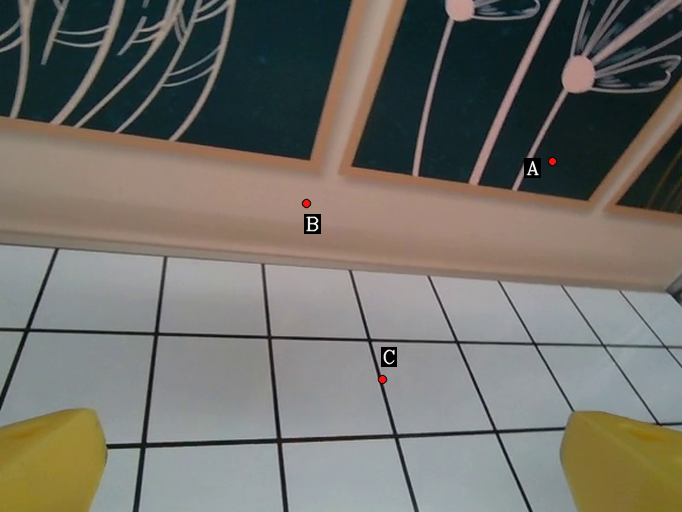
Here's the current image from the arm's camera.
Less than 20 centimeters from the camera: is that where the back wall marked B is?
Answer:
nope
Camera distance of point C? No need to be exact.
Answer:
about 43 centimeters
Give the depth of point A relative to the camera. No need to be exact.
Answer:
about 52 centimeters
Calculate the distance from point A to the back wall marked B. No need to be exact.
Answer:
about 28 centimeters
